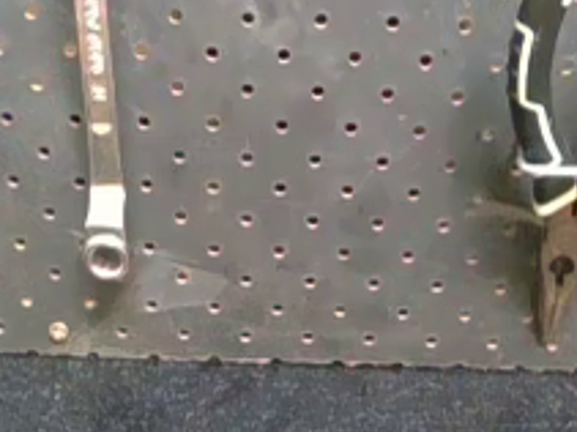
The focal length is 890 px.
the spot at pixel 291,50 depth (cm):
32.6
the spot at pixel 337,42 z-depth (cm):
32.5
range to the spot at pixel 15,266 (cm):
36.2
camera depth of the spot at pixel 263,110 (cm):
33.5
the spot at pixel 179,367 camera depth (cm):
37.2
